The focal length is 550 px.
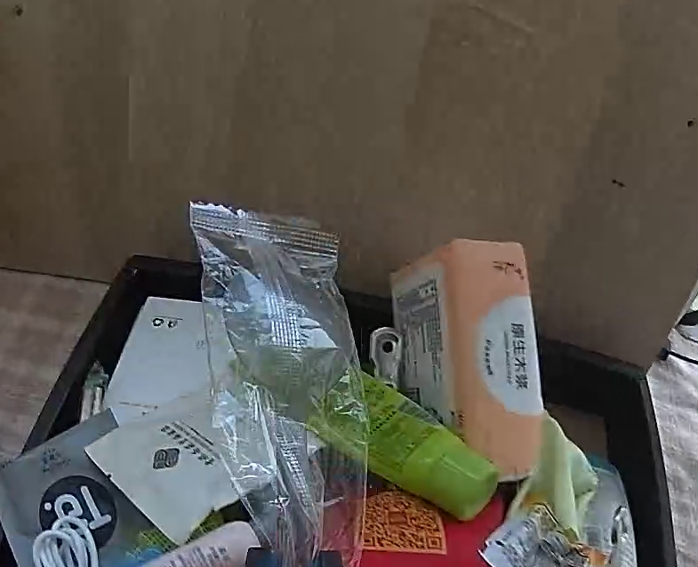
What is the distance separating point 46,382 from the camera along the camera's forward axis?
30.9 centimetres

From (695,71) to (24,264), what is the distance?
48.0cm

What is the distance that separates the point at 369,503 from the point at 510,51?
0.243 meters

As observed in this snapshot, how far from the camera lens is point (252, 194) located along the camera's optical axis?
1.094 feet

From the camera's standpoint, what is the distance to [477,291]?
0.242 m

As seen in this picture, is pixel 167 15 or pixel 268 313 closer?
pixel 268 313

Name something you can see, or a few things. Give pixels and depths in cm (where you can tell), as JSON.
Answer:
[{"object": "clear wrapper", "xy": [279, 389]}, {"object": "tray", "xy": [661, 496], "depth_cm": 26.2}]

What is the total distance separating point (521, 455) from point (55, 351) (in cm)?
29.5

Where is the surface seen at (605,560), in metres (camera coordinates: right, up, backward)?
(0.127, -0.123, -0.216)

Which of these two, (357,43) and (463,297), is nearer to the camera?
(463,297)

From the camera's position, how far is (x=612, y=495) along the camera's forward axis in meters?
0.271

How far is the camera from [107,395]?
266 mm

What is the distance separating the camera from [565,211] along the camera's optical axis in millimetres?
312

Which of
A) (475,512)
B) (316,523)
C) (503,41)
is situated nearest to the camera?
(316,523)

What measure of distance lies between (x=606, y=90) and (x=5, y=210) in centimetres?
41.0

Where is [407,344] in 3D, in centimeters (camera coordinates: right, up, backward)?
(3.1, -3.1, -28.3)

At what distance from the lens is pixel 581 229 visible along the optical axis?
0.315 meters

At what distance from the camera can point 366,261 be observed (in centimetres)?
34.6
